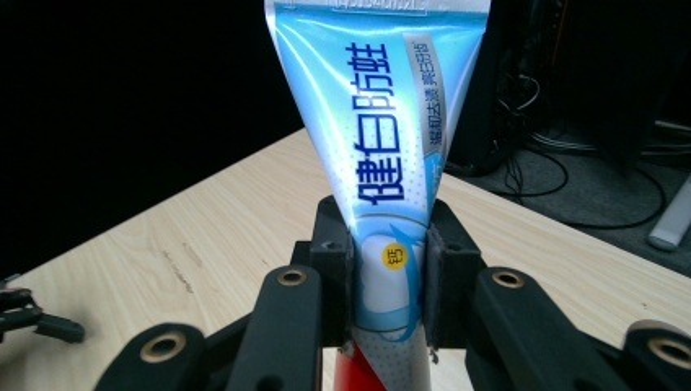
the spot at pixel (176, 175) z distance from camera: 0.757 metres
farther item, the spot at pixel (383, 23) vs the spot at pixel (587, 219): the spot at pixel (587, 219)
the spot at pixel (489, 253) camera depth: 0.363 metres
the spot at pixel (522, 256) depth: 0.355 metres
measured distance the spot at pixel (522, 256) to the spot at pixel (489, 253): 0.031 metres
